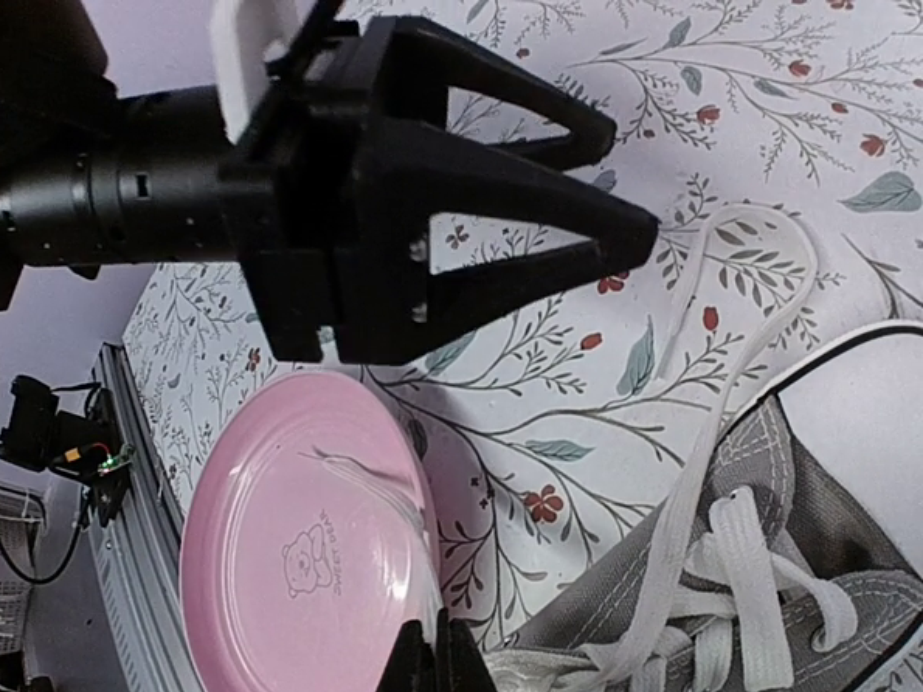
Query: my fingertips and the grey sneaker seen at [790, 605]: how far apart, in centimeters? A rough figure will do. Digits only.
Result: 8
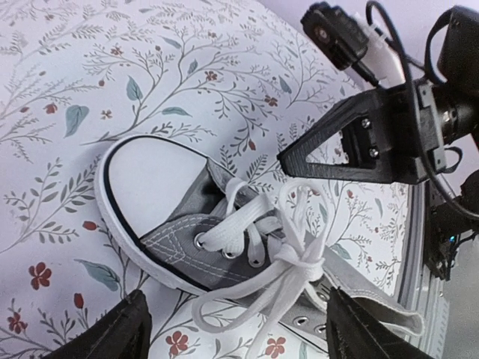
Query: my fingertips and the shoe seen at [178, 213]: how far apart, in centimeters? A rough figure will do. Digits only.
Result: 6
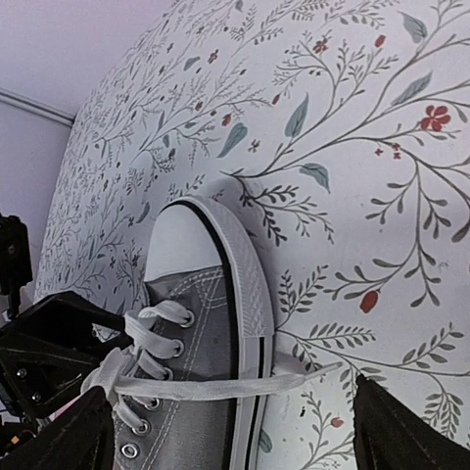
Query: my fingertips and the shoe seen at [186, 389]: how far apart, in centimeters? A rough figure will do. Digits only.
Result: 6
